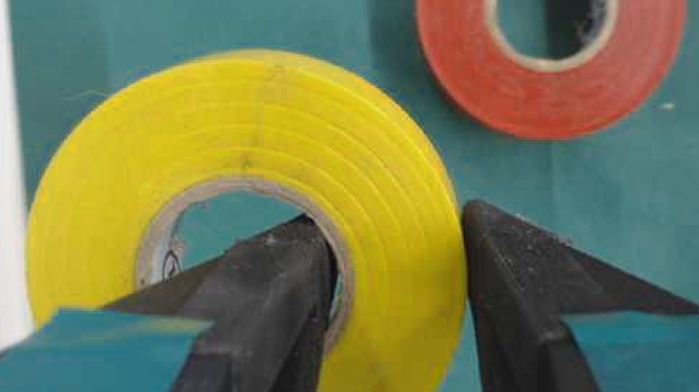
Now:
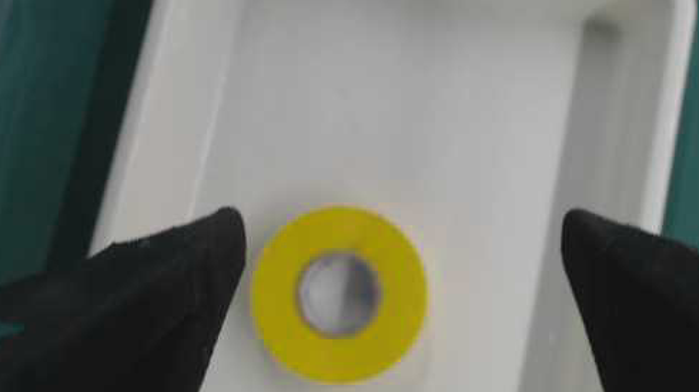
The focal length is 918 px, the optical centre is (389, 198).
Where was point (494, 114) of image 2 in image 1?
out of view
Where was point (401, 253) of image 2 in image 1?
out of view
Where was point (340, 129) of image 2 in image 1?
out of view
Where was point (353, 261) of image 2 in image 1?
out of view
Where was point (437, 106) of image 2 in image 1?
out of view
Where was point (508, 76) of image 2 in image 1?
out of view
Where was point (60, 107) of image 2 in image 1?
out of view
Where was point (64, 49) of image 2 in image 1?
out of view
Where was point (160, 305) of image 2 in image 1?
on the gripper
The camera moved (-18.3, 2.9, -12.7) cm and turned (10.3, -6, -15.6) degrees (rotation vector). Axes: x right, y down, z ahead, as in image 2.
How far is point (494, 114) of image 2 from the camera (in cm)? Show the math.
Same point in image 1: out of view, so can't triangulate
Depth ≈ 42.4 cm
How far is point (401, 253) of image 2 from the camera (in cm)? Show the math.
Same point in image 1: out of view, so can't triangulate
Depth ≈ 39.3 cm
